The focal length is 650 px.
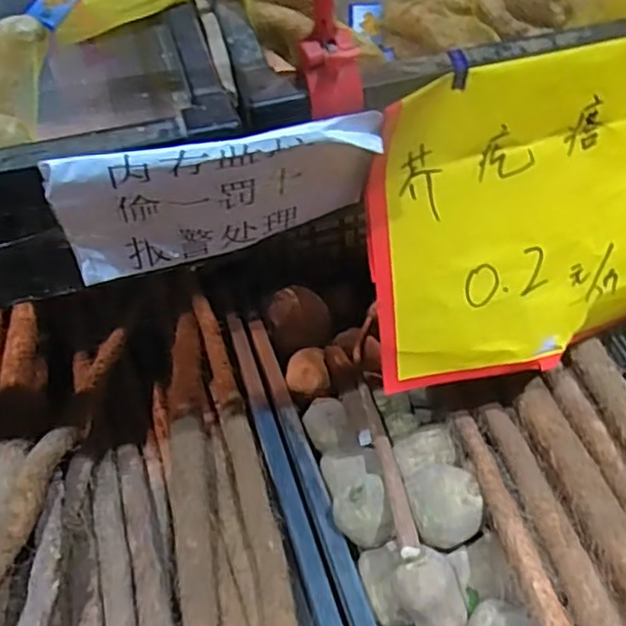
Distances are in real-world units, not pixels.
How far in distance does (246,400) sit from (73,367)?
22.8 centimetres

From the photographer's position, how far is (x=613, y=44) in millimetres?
453

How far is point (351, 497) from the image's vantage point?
63.4 cm

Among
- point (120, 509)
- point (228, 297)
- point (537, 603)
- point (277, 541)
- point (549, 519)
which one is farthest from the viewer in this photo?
point (228, 297)

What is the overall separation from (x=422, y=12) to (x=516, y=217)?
17.4 centimetres

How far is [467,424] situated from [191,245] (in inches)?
13.96

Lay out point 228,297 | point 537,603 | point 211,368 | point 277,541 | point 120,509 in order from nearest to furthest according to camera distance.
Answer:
point 537,603
point 277,541
point 120,509
point 211,368
point 228,297

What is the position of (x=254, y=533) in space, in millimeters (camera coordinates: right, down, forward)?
(-59, 223, 657)

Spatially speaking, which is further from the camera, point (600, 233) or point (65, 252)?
point (600, 233)

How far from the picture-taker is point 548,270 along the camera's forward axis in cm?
54.7

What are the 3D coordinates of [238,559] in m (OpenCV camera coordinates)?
(-0.077, 0.254, 0.671)

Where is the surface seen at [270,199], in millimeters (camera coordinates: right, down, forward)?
(-29, -77, 443)

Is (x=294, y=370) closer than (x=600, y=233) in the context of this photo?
No

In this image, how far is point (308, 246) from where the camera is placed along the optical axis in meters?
0.94

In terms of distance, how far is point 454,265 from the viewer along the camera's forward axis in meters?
0.52

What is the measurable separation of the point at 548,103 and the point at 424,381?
0.831 ft

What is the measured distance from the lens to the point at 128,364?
2.826ft

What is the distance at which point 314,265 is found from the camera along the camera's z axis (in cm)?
95.0

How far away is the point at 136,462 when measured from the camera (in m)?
0.77

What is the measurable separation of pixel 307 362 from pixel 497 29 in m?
0.47

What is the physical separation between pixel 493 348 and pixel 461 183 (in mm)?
158

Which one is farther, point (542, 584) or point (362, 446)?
point (362, 446)

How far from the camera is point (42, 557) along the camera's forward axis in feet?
1.93
